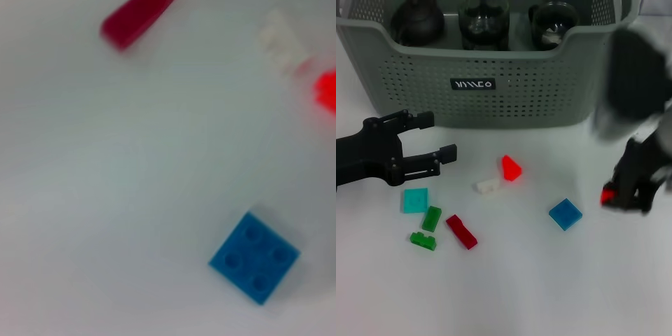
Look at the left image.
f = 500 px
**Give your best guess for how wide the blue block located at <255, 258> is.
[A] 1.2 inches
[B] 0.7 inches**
[A] 1.2 inches

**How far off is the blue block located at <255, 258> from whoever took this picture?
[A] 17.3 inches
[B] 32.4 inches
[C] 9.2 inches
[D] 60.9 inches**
[C] 9.2 inches

